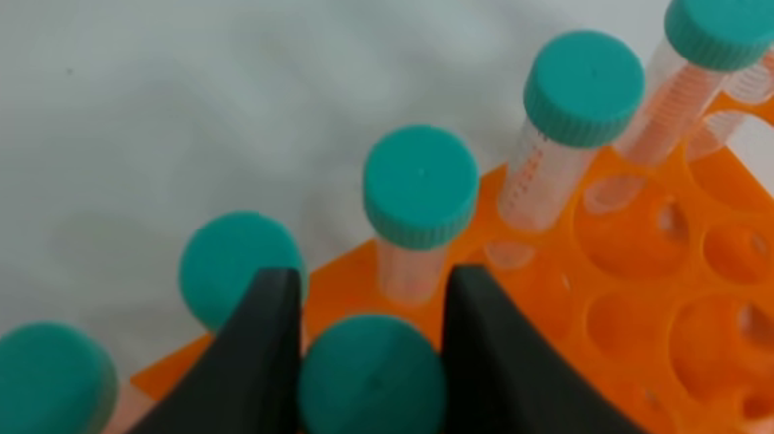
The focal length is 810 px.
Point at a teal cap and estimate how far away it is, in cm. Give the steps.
Location: (373, 382)
Edges: (299, 379), (444, 379)
Span in the image = 444 − 299 = 145 px
Actual span ≈ 1.8 cm
Distance from the camera = focal length × actual span ÷ span in the image = 810 × 1.8 ÷ 145 = 10.1 cm
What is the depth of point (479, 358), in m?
0.096
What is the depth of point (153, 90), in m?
0.314
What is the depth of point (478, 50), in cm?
32.5
